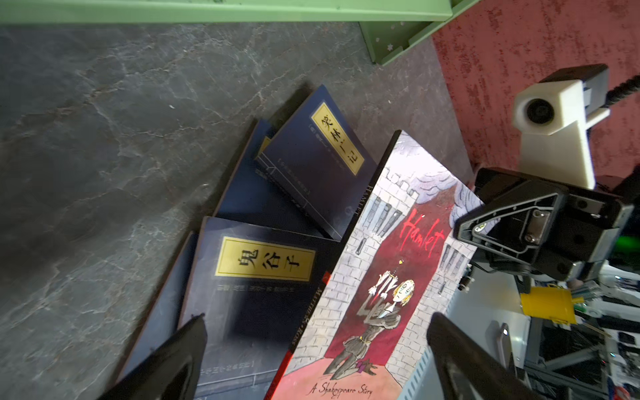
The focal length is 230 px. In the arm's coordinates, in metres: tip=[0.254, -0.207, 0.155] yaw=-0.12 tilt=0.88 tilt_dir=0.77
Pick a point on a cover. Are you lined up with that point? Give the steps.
Cover: at (258, 271)
Going straight down, the gripper lands at: (232, 283)
Offset right in the image ≈ 0.021 m
Offset up in the image ≈ 0.008 m
Image right, in the arm's axes = (cos(yaw), sin(yaw)) = (cos(-0.12), sin(-0.12)) = (0.993, -0.120)
Image up, in the arm's axes = (-sin(yaw), cos(yaw)) = (0.120, 0.993)
Move = offset right · image right + offset up · image up = 0.021 · (0.993, -0.120) + 0.008 · (0.120, 0.993) = (0.022, 0.005) m
New position = tip + move = (0.254, -0.207) + (0.022, 0.005) = (0.276, -0.202) m
Distance to move = √(0.022² + 0.005²) = 0.023 m
Lined up (within 0.02 m)? 0.023 ≥ 0.02, so no
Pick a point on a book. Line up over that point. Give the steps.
Book: at (314, 159)
Going straight down, the gripper lands at: (232, 283)
Offset right in the image ≈ 0.086 m
Offset up in the image ≈ 0.120 m
Image right, in the arm's axes = (cos(yaw), sin(yaw)) = (cos(-0.12), sin(-0.12)) = (0.993, -0.120)
Image up, in the arm's axes = (-sin(yaw), cos(yaw)) = (0.120, 0.993)
Move = offset right · image right + offset up · image up = 0.086 · (0.993, -0.120) + 0.120 · (0.120, 0.993) = (0.100, 0.109) m
New position = tip + move = (0.254, -0.207) + (0.100, 0.109) = (0.354, -0.098) m
Distance to move = √(0.100² + 0.109²) = 0.148 m
Lined up to begin with (within 0.02 m)? 0.148 ≥ 0.02, so no
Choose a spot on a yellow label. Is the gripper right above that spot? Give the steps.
Yellow label: at (323, 117)
Going straight down, the gripper lands at: (232, 283)
Offset right in the image ≈ 0.098 m
Offset up in the image ≈ 0.172 m
Image right, in the arm's axes = (cos(yaw), sin(yaw)) = (cos(-0.12), sin(-0.12)) = (0.993, -0.120)
Image up, in the arm's axes = (-sin(yaw), cos(yaw)) = (0.120, 0.993)
Move = offset right · image right + offset up · image up = 0.098 · (0.993, -0.120) + 0.172 · (0.120, 0.993) = (0.118, 0.159) m
New position = tip + move = (0.254, -0.207) + (0.118, 0.159) = (0.372, -0.048) m
Distance to move = √(0.118² + 0.159²) = 0.198 m
Lined up (within 0.02 m)? 0.198 ≥ 0.02, so no
